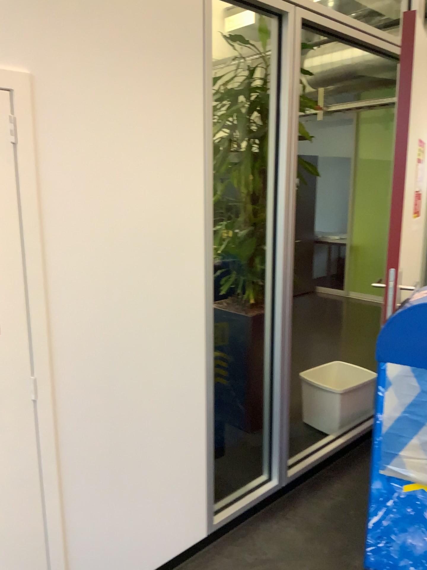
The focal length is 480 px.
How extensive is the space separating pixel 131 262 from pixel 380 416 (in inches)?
40.6

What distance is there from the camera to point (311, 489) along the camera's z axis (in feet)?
7.57

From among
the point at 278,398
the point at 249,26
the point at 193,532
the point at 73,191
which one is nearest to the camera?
the point at 73,191

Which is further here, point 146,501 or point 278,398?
point 278,398

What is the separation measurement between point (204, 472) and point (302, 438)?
1.00 meters

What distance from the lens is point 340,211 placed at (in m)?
2.69

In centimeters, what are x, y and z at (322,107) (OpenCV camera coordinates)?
(61, -96, 265)

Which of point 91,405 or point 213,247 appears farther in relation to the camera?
point 213,247

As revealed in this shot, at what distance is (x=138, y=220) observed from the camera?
1.49 meters

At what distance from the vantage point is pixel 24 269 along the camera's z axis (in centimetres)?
126

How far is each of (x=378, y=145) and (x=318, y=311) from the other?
1.00 m

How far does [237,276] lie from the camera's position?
2705 mm

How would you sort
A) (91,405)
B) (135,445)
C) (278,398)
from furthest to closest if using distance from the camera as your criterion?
(278,398) → (135,445) → (91,405)

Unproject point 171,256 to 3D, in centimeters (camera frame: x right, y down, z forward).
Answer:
(-14, -8, 160)

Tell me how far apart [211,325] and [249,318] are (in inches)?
25.8

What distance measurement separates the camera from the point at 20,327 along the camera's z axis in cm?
127

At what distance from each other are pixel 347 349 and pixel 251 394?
648mm

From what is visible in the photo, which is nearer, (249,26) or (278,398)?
(278,398)

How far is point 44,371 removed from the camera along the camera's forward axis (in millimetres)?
1330

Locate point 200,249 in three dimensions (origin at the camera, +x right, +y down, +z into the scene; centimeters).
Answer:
(-4, -10, 167)

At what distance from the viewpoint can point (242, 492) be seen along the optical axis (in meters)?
2.13

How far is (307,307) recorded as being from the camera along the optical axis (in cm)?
268

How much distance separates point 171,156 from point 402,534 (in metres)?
1.58
